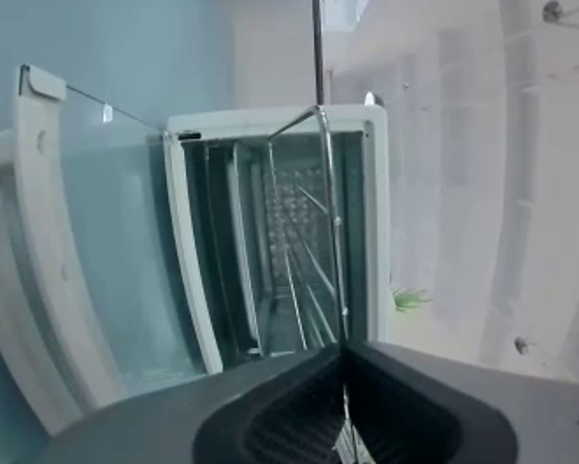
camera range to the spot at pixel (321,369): 9 cm
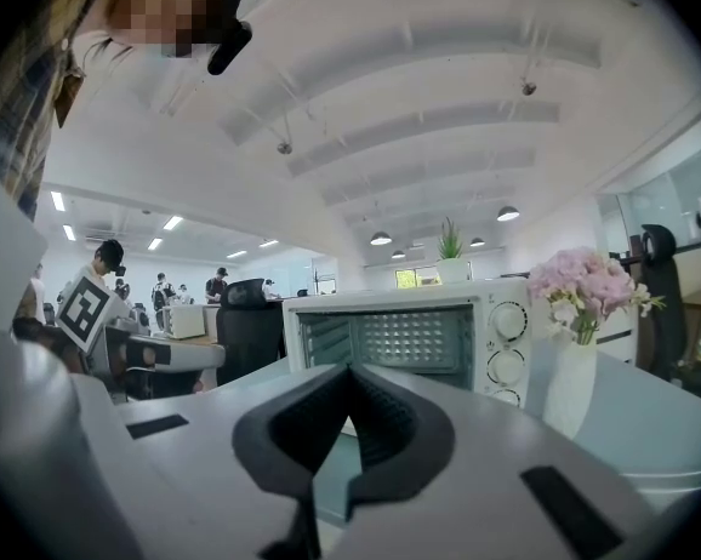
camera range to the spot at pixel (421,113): 207 cm
